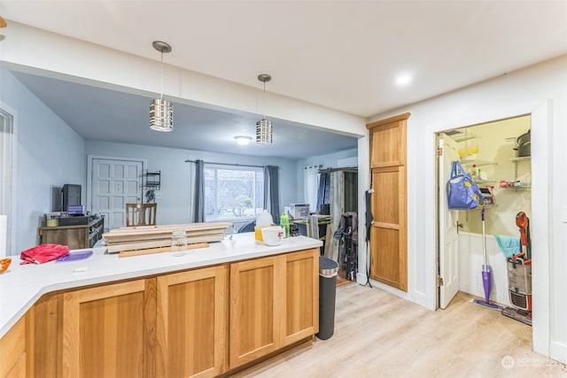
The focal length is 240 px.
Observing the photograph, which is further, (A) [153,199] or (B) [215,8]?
(A) [153,199]

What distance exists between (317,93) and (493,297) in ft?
10.7

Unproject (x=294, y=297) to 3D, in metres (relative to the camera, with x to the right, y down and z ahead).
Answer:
(0.09, 0.89, 1.96)

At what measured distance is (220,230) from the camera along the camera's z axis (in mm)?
2004

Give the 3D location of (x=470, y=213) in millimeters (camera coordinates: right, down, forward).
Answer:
(2537, 336, 3213)

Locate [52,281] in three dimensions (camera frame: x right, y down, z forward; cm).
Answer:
(-113, 45, 116)

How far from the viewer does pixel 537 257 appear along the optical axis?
6.46 feet

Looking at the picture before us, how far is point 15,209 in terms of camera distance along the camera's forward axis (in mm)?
2281

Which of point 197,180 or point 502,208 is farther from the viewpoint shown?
point 197,180

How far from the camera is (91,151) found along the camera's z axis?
4922mm

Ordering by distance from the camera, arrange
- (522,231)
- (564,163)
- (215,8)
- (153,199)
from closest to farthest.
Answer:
(215,8)
(564,163)
(522,231)
(153,199)

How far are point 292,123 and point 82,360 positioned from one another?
2543mm

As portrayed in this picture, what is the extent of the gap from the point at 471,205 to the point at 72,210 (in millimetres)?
5001

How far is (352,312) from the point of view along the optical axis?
8.74 feet

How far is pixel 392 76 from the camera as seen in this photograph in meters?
2.21

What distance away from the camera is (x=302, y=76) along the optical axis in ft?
7.26

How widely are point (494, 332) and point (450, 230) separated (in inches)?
41.6

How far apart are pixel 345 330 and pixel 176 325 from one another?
5.29 feet

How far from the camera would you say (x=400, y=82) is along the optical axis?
234 centimetres

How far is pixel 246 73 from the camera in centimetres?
216

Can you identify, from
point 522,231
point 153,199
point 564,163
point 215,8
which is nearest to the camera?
point 215,8

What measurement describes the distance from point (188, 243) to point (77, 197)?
3.09 m

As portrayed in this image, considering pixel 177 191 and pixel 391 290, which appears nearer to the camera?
pixel 391 290
